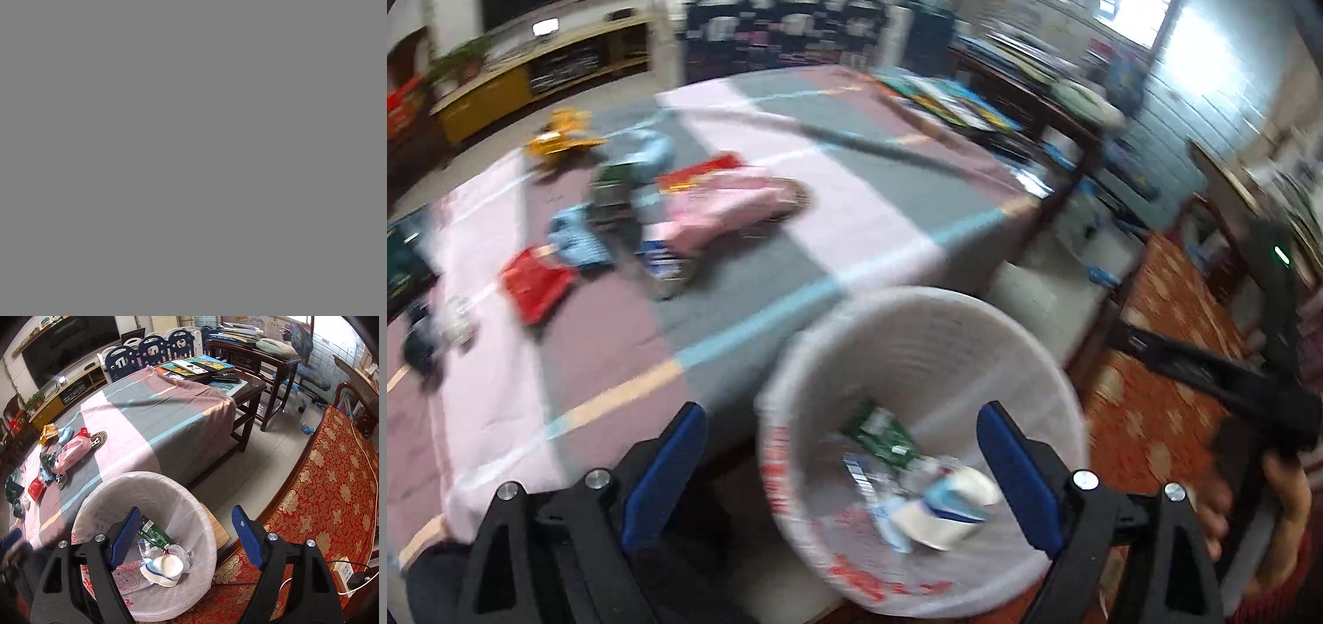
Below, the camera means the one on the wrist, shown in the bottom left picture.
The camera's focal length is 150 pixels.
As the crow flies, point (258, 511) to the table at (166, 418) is five hundred ninety-nine millimetres.
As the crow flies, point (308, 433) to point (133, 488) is one thousand two hundred eighty millimetres.
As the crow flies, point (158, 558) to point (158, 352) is one thousand eight hundred five millimetres.
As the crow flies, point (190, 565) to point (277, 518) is two hundred twenty-four millimetres.
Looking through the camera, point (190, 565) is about two hundred sixty-two millimetres away.
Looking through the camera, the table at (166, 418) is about three hundred fifty-three millimetres away.
